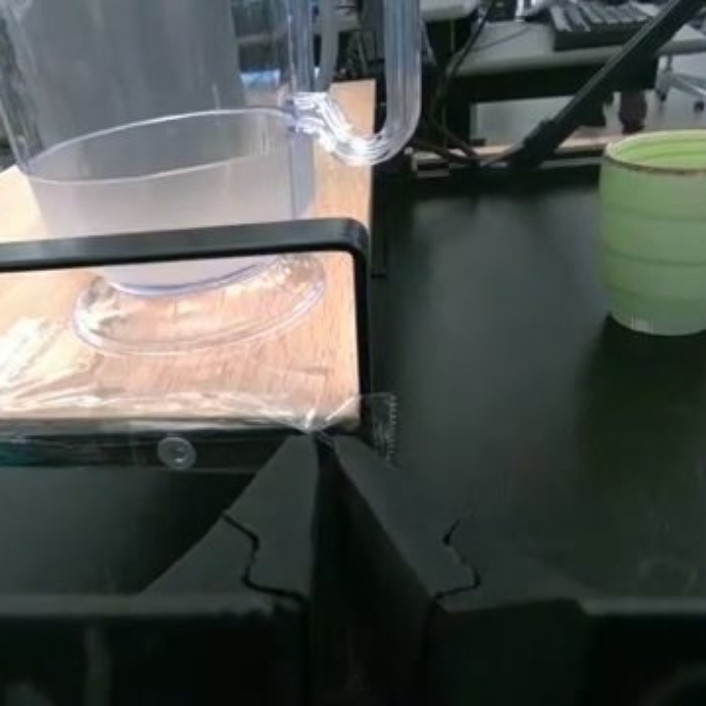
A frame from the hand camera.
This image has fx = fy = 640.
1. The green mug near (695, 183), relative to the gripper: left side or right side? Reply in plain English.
With the gripper as reference, the green mug near (695, 183) sits to the right.
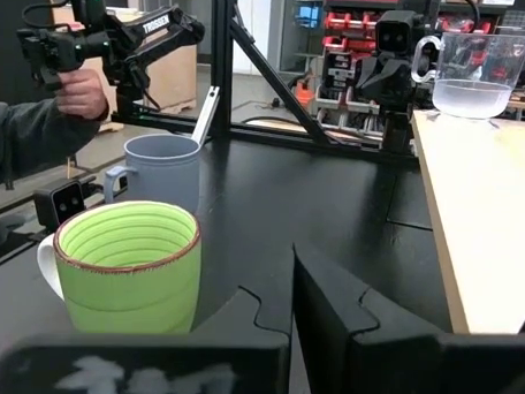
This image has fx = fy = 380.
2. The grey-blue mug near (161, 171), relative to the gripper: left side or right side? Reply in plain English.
With the gripper as reference, the grey-blue mug near (161, 171) sits to the left.
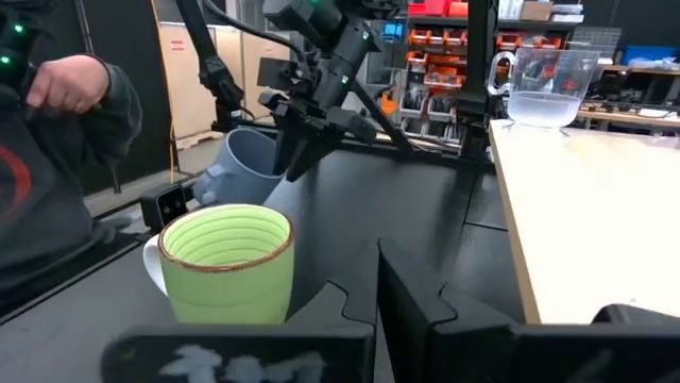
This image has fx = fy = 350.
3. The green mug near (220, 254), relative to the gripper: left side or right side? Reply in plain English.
With the gripper as reference, the green mug near (220, 254) sits to the left.
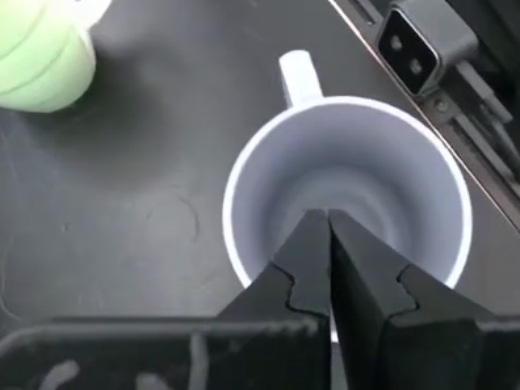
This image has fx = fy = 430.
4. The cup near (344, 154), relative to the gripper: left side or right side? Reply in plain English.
With the gripper as reference, the cup near (344, 154) sits to the right.
